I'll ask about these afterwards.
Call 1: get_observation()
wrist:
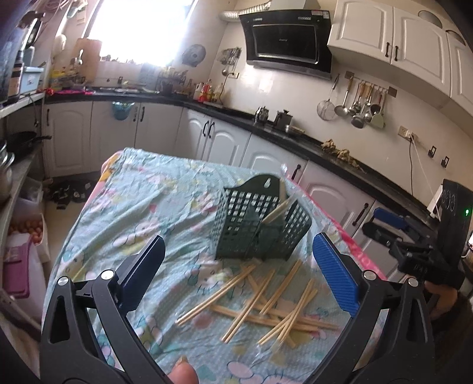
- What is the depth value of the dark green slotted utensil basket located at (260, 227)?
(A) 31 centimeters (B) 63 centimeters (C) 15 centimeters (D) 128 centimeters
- A
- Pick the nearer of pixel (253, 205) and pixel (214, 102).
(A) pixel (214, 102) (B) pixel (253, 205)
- B
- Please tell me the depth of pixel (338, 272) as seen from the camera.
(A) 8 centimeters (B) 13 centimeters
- A
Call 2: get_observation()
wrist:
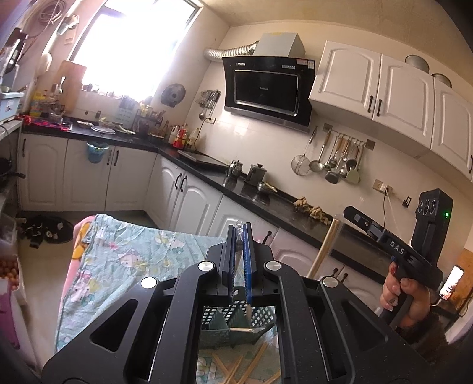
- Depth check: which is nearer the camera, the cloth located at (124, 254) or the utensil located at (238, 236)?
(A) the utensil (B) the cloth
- A
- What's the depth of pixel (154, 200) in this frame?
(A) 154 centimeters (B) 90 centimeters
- A
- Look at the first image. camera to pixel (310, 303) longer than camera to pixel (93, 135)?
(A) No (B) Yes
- A
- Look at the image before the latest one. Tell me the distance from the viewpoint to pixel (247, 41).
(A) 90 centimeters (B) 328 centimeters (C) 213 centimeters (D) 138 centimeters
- D
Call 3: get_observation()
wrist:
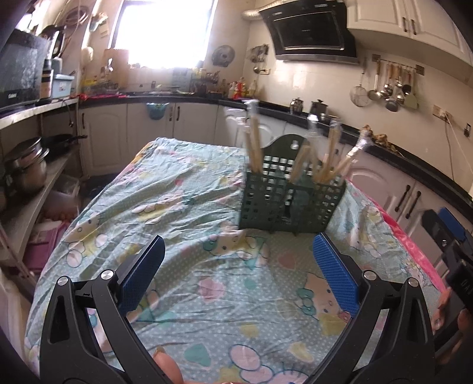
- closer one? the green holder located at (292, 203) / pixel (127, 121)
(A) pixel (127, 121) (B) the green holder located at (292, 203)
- B
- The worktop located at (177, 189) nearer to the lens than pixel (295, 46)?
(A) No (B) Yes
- B
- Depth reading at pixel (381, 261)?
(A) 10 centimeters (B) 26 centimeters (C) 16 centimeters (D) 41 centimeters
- B
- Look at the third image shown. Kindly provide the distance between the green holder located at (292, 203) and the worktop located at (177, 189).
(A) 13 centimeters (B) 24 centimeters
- B
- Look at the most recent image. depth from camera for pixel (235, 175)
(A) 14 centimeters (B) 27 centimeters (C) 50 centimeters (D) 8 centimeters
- C
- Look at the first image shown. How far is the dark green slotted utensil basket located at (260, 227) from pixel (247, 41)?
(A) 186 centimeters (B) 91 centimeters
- A
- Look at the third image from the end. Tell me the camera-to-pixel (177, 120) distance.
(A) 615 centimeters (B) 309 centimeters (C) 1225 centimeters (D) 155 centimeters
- D
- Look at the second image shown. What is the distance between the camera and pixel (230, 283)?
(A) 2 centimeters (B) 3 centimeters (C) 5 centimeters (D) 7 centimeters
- D
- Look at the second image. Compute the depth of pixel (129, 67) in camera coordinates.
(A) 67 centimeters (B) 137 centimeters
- B
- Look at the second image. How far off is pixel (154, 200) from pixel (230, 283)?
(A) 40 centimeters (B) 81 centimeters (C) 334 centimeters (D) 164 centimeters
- D
